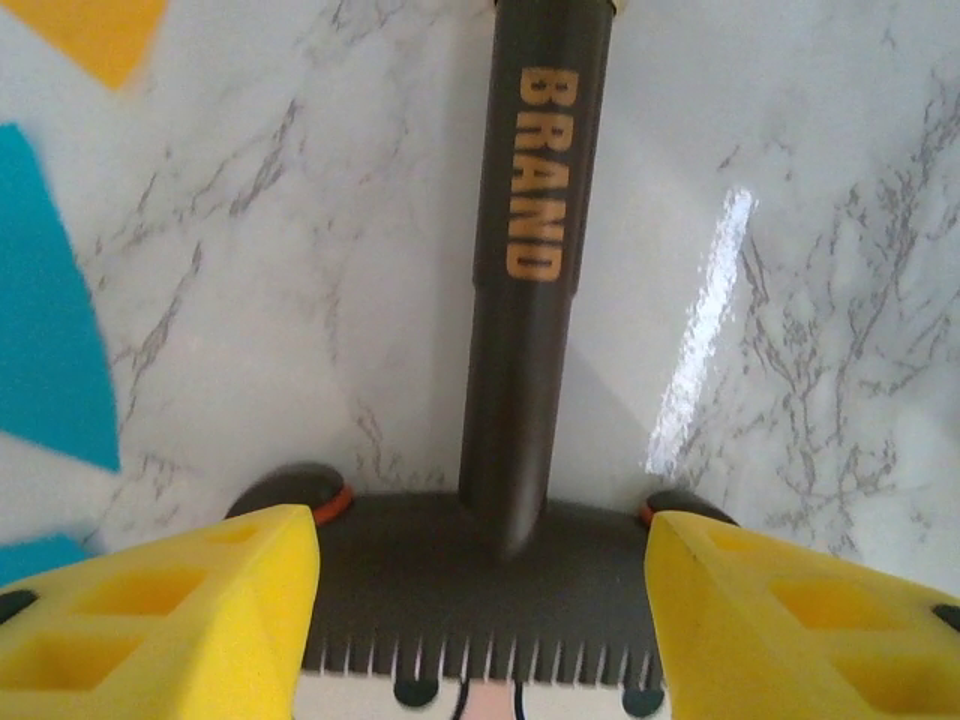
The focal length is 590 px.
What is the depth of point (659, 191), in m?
0.141
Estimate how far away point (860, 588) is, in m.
0.068
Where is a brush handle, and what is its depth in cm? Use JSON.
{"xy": [551, 44], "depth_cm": 11.6}
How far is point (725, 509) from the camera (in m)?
0.147
